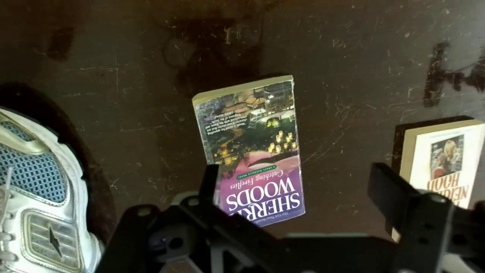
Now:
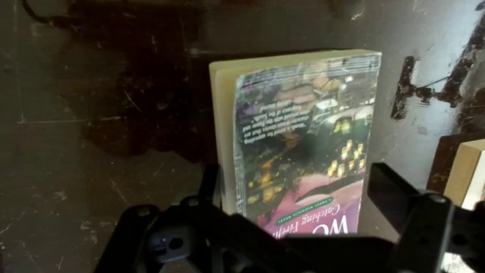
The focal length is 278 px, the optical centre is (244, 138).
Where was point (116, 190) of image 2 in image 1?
[163, 162]
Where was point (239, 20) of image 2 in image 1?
[217, 72]
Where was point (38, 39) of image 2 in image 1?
[126, 94]
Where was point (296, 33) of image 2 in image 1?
[251, 73]
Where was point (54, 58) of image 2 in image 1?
[132, 101]
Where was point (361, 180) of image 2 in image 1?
[297, 156]
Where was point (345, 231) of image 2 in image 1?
[292, 188]
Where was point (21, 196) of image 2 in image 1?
[122, 164]
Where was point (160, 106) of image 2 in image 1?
[181, 119]
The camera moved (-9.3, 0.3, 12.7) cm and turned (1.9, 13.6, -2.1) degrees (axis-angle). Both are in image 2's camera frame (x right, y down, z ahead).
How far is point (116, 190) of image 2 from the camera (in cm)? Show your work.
In image 1: (163, 162)
Lens distortion: small
With the camera's turn undone = (163, 162) rotated by (-1.9, -13.6, 2.1) degrees = (83, 170)
Shift in x = 83 - 116 = -33 px
Pixels from centre = 83 - 244 = -161 px
Depth = (focal length × move right - pixels from centre × move ahead) / shift = (278 × (-9.3) - (-161) × 12.7) / (-33) = (-2585.4 - (-2044.7)) / (-33) = -540.7 / (-33) = 16.4 cm
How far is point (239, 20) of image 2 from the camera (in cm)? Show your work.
In image 1: (217, 72)
Lens distortion: small
With the camera's turn undone = (217, 72) rotated by (-1.9, -13.6, 2.1) degrees = (150, 76)
Shift in x = 150 - 239 = -89 px
Pixels from centre = 150 - 244 = -94 px
Depth = (focal length × move right - pixels from centre × move ahead) / shift = (278 × (-9.3) - (-94) × 12.7) / (-89) = (-2585.4 - (-1193.8)) / (-89) = -1391.6 / (-89) = 15.6 cm
